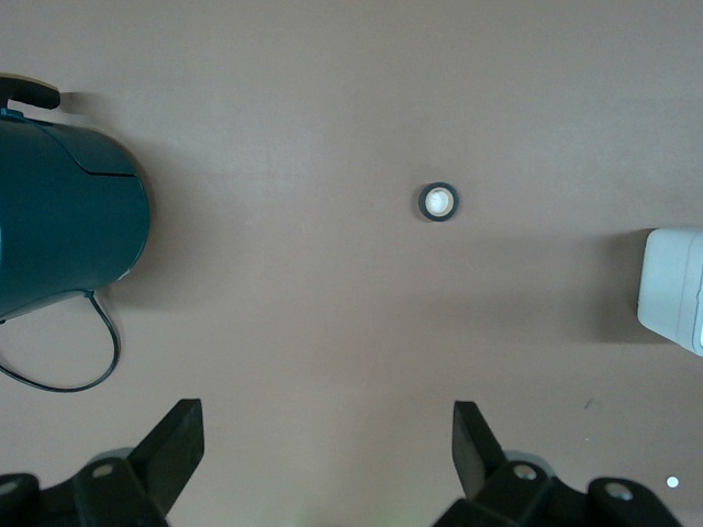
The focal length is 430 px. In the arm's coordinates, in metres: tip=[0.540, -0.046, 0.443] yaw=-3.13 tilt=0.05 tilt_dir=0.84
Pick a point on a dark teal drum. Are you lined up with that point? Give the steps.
Dark teal drum: at (60, 214)
Spot straight below the gripper: (359, 271)
Offset right in the image ≈ -0.299 m
Offset up in the image ≈ 0.087 m
Image right, in the arm's axes = (cos(yaw), sin(yaw)) = (cos(-3.13), sin(-3.13)) = (-1.000, -0.012)
Image up, in the arm's axes = (-sin(yaw), cos(yaw)) = (0.012, -1.000)
Move = offset right × image right + offset up × image up = -0.299 × (-1.000, -0.012) + 0.087 × (0.012, -1.000) = (0.300, -0.083) m
Goal = tip + move = (0.540, -0.046) + (0.300, -0.083) = (0.840, -0.129) m
Distance to move = √(0.300² + (-0.083)²) = 0.311 m
Lined up (within 0.02 m)? 0.311 ≥ 0.02, so no
